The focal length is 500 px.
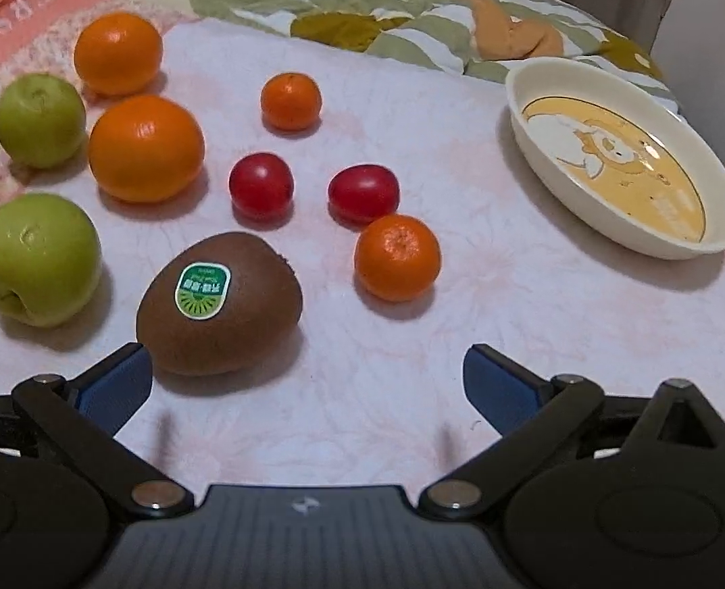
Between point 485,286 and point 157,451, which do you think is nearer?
point 157,451

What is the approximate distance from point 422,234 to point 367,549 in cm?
17.0

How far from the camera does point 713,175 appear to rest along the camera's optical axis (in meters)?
0.319

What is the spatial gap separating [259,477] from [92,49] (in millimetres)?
257

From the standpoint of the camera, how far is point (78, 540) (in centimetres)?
4.6

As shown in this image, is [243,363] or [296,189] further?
[296,189]

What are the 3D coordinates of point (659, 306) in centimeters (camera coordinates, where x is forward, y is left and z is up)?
(26.0, -17.5, -1.3)

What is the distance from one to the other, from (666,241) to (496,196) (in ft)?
0.346

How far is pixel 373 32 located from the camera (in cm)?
70.1

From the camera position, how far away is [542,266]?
26.0 cm

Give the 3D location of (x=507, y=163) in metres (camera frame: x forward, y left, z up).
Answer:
(0.306, -0.094, 0.081)

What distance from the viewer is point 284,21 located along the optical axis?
705 millimetres

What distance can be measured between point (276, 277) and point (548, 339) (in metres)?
0.136

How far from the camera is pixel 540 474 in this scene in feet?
0.228

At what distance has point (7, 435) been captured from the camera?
3.00 inches

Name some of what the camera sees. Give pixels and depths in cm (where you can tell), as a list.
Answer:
- mandarin [397, 258]: 20.7 cm
- kiwi [220, 302]: 16.4 cm
- cream bowl [629, 213]

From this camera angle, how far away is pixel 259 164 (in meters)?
0.227

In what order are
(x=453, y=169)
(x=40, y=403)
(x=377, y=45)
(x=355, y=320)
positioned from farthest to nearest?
(x=377, y=45), (x=453, y=169), (x=355, y=320), (x=40, y=403)
